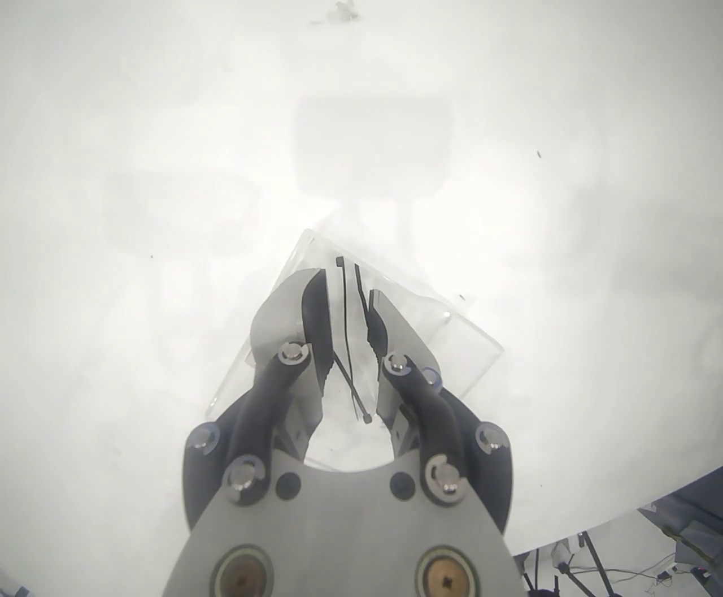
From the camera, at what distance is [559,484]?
204 millimetres

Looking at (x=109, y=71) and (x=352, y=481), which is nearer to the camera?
(x=352, y=481)

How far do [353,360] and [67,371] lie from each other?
0.174 meters

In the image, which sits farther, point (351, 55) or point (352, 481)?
point (351, 55)

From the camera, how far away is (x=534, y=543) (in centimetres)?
22.9

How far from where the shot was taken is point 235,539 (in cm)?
5.1

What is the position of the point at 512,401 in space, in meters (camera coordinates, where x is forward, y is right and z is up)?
(0.173, 0.105, -0.067)

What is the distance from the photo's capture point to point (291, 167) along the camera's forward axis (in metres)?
0.123

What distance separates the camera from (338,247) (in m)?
0.137

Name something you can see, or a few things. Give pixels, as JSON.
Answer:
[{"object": "thin black plastic zip tie", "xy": [356, 395]}, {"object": "clear plastic plate", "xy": [440, 339]}]

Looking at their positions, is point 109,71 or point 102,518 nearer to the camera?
point 109,71

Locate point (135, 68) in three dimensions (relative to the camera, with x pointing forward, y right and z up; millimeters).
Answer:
(106, -94, 99)

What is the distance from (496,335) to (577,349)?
5.8cm

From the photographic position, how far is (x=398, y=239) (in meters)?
0.137

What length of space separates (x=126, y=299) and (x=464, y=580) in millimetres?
179

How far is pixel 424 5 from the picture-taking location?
0.104m

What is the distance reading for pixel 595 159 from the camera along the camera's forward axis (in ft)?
0.419

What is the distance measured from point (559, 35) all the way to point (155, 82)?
0.182m
